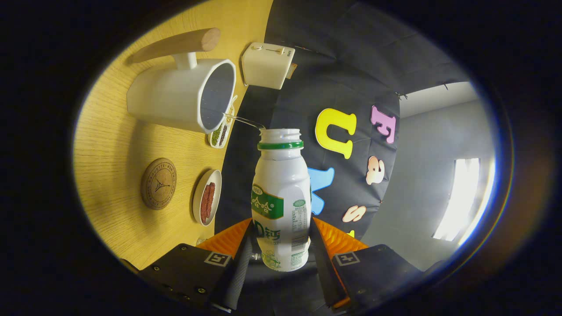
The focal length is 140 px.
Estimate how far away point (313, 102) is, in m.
0.853
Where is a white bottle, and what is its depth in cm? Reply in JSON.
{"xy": [282, 209], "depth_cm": 10.3}
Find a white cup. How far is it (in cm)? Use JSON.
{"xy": [180, 95], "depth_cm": 6.9}
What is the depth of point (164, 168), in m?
0.178
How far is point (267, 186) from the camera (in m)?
0.103
